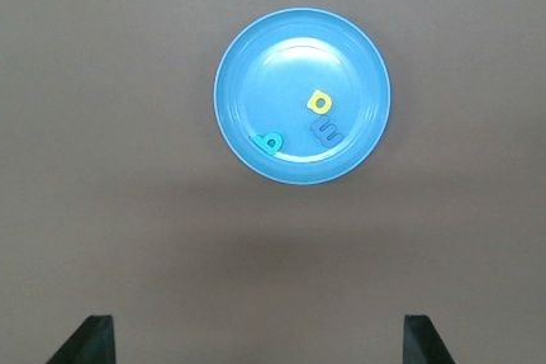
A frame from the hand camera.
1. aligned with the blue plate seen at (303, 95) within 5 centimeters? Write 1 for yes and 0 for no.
0
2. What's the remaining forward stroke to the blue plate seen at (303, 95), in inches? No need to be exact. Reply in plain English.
For the fingertips to be even with the blue plate seen at (303, 95), the arm must advance 16 inches.
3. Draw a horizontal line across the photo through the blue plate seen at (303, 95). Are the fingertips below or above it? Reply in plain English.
In the photo, the fingertips are below the blue plate seen at (303, 95).
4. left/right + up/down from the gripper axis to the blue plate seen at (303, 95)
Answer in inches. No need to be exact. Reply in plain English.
The sideways and vertical offset from the gripper's axis to the blue plate seen at (303, 95) is 1 inch to the right and 3 inches up.
